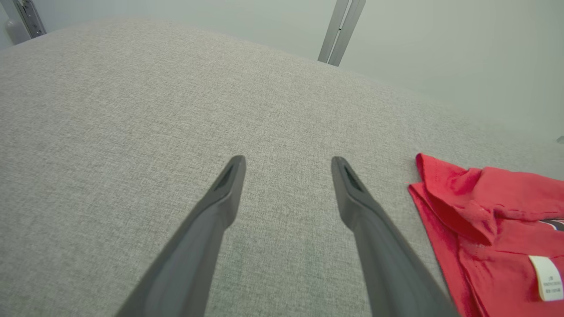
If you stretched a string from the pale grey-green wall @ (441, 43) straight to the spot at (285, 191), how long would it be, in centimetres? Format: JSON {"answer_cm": 73.9}
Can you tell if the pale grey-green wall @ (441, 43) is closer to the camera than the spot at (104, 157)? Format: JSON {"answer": false}
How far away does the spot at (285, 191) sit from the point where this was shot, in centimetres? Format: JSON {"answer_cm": 17.3}
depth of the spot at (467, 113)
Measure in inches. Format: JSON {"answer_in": 14.9}
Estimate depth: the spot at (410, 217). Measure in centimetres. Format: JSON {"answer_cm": 18.0}
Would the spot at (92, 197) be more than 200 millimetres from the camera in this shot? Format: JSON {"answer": false}
